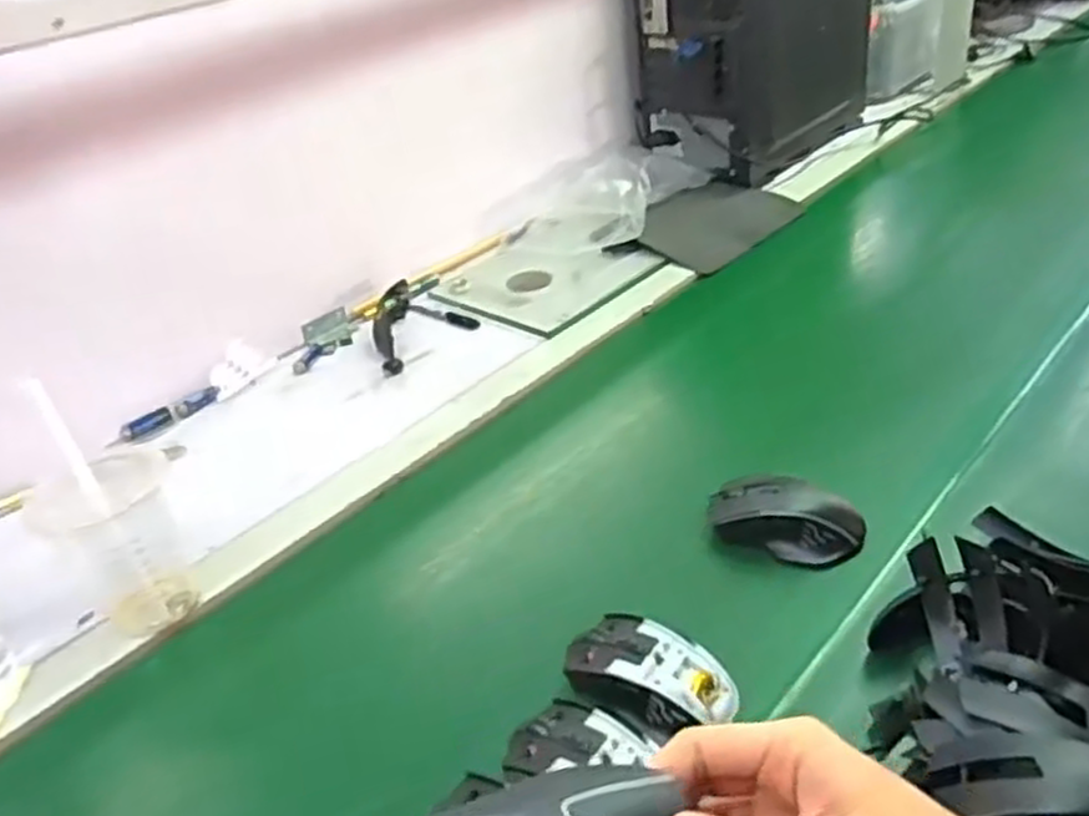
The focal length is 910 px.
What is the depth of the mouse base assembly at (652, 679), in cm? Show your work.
Edge pixels: (579, 634), (727, 721)
Actual size ≈ 11.3 cm
Apparent size = √((727 - 579)² + (721 - 634)²) = 172 px
Depth = focal length · actual size / apparent size = 910 · 11.3 / 172 = 59.8 cm
